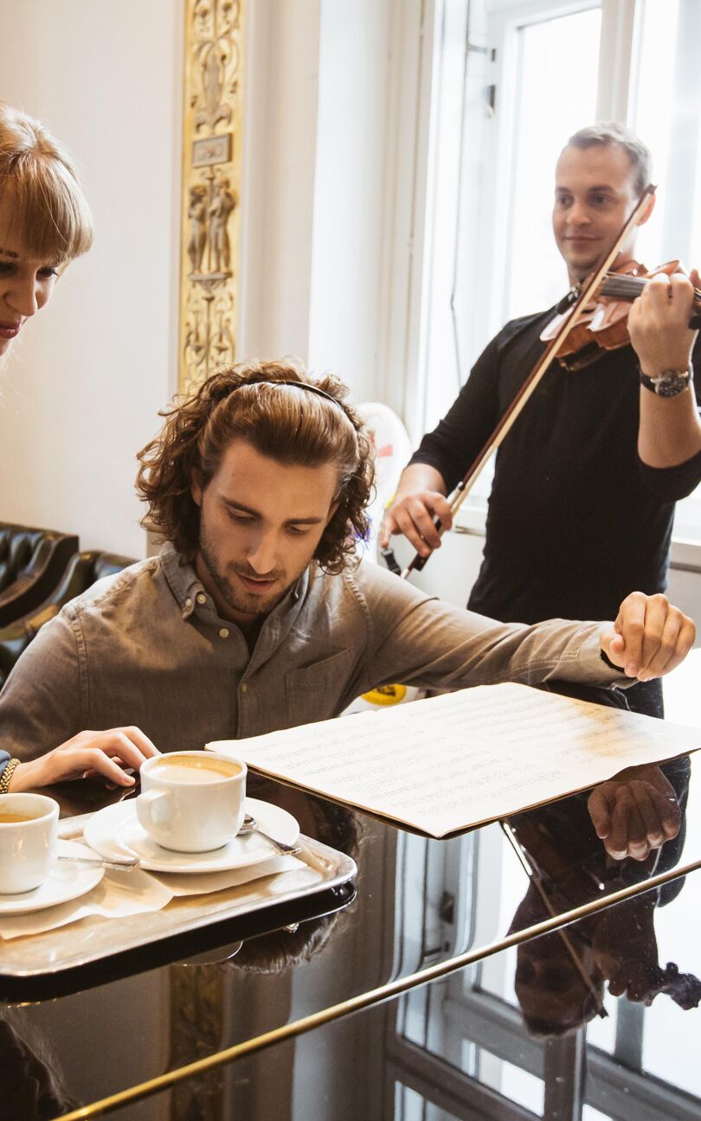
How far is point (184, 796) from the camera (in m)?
0.872
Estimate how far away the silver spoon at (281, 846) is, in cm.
90.0
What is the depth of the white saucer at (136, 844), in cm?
89.6
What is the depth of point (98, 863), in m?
0.844
